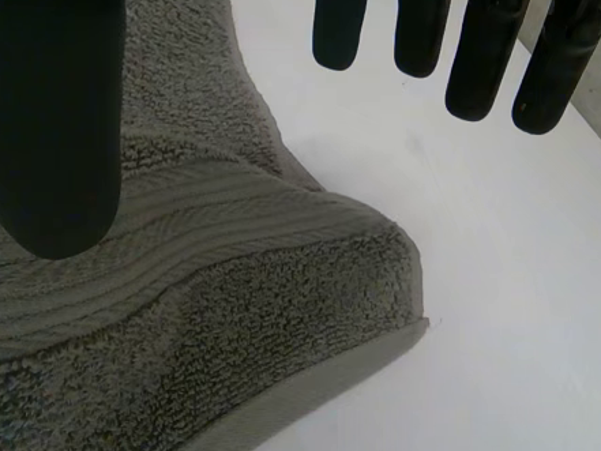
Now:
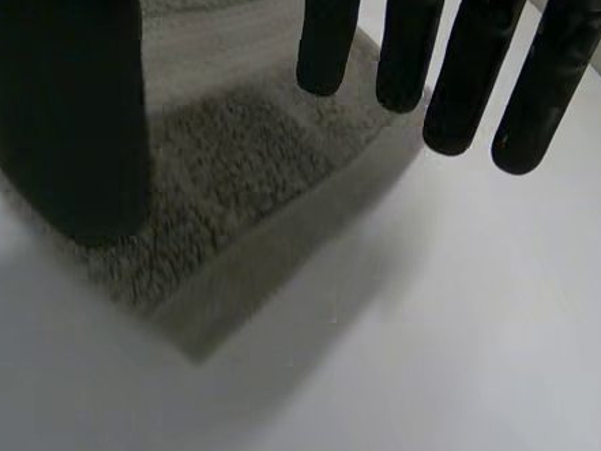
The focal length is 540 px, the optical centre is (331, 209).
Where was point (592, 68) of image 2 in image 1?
out of view
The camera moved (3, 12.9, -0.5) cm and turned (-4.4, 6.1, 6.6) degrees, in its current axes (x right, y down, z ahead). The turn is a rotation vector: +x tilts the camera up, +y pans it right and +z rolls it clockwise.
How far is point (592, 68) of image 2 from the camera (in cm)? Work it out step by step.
Match in image 1: out of view, so can't triangulate
Estimated depth ≈ 61.6 cm
